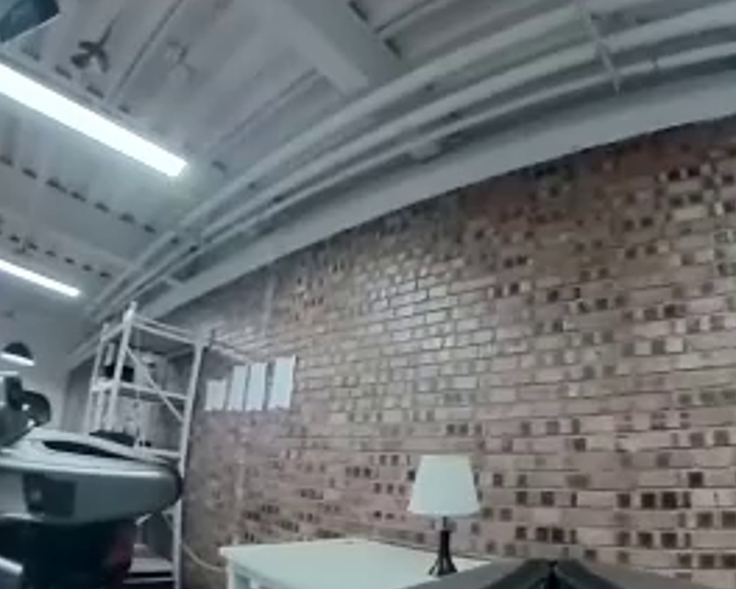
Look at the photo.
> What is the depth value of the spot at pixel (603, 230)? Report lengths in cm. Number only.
139
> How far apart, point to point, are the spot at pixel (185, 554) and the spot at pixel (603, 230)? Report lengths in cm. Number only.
344
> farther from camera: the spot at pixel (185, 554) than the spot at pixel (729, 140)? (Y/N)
Y
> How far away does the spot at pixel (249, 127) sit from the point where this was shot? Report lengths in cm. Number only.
281
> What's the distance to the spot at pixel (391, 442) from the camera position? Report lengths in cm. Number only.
176
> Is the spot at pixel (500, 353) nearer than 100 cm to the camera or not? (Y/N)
N
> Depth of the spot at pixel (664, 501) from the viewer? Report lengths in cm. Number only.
90
